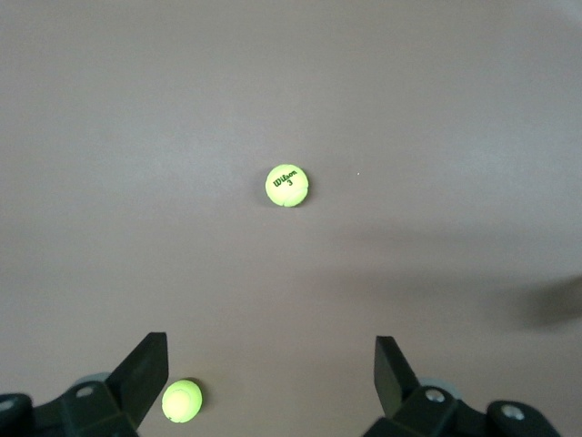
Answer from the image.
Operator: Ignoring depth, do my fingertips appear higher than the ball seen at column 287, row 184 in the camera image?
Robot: No.
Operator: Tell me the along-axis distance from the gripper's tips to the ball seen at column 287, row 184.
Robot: ~15.4 inches.
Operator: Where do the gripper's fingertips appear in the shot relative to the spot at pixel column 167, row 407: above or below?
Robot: Above.
